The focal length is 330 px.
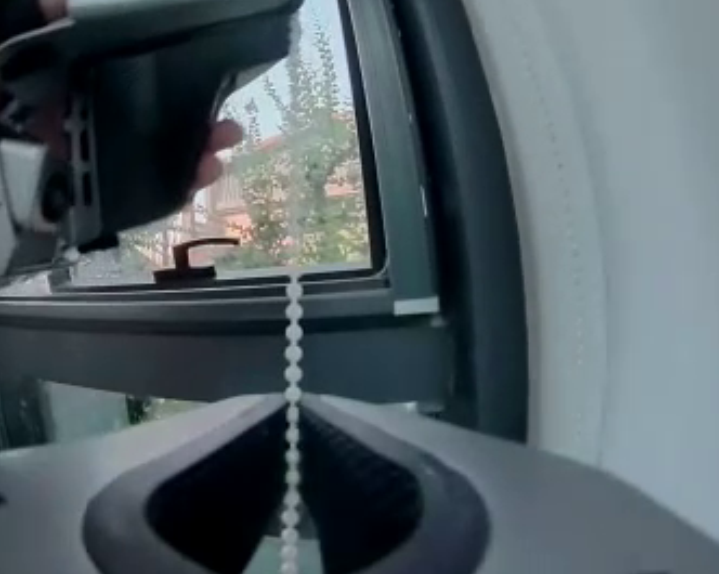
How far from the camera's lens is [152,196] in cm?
11.5

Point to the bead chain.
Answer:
[295, 334]

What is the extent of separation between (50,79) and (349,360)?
257mm

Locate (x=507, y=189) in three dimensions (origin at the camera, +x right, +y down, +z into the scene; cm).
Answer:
(9.7, -5.9, 20.0)

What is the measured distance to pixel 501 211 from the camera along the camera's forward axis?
0.201 metres

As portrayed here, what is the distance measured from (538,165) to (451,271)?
0.095m

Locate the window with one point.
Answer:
[334,131]

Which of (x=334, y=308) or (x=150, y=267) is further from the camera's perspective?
(x=150, y=267)

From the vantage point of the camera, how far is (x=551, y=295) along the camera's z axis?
17.8cm

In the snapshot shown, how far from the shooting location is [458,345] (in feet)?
0.809

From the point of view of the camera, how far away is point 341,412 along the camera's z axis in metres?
0.075

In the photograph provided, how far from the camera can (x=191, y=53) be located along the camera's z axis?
0.097 m

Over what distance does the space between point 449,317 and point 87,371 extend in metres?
0.351

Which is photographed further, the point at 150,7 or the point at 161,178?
the point at 161,178

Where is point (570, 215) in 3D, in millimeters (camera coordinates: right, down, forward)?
(104, -31, 149)

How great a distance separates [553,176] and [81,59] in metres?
0.222

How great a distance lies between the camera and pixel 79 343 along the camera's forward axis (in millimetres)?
264

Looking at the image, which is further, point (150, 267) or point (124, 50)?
point (150, 267)

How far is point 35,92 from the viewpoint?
7.4 centimetres
